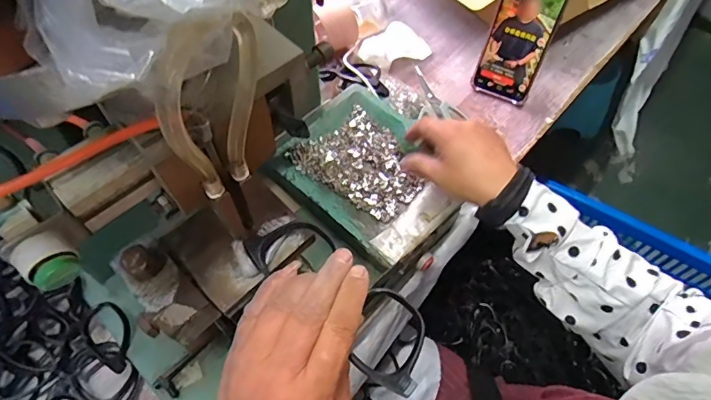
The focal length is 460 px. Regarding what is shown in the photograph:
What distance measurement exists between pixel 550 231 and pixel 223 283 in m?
0.251

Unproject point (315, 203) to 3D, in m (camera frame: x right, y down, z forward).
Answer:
(-0.039, 0.003, 0.468)

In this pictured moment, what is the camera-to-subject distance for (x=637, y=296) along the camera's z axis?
363 mm

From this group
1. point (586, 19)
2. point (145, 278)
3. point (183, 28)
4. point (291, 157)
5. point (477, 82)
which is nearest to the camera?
point (183, 28)

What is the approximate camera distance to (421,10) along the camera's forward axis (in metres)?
0.734

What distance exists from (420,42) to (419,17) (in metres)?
0.078

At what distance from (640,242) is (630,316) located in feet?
2.195

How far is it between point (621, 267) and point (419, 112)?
31.1 cm

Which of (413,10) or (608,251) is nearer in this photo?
(608,251)

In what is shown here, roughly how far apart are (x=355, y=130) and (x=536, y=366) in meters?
0.583

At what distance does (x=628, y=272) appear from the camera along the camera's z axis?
37.6cm

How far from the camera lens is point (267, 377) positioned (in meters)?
0.253

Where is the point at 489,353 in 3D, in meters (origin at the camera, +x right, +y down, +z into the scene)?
(0.218, 0.246, 0.748)

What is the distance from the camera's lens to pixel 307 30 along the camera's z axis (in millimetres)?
438

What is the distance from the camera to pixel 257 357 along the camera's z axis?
0.854ft

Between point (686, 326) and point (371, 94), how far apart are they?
37.9 centimetres

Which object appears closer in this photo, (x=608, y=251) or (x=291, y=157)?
(x=608, y=251)

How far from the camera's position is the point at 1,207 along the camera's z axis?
0.653ft

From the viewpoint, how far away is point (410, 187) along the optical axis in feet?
1.604

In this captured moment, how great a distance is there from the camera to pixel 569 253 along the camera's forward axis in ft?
1.248

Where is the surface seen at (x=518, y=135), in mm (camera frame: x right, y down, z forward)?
(215, -86, 599)

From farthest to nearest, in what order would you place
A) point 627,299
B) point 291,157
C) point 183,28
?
point 291,157, point 627,299, point 183,28

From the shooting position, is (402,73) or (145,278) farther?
(402,73)
